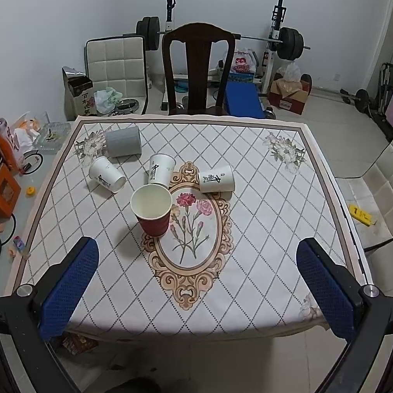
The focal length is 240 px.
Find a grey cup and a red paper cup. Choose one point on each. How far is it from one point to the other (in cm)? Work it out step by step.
Grey cup: pixel (123, 141), depth ≈ 67.8 cm
Red paper cup: pixel (152, 212), depth ≈ 49.2 cm
Gap in the image plane ≈ 21.3 cm
Depth gap = 67.8 - 49.2 = 18.6 cm
Distance = sqrt(gap in the image plane^2 + depth gap^2) = sqrt(21.3^2 + 18.6^2) = 28.3 cm
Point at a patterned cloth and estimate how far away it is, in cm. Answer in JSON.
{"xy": [256, 256], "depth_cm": 52.8}
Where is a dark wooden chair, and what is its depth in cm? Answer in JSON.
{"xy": [196, 66], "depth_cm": 133.3}
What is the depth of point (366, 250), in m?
0.842
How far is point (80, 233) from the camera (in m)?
0.543
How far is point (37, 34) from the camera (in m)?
0.793
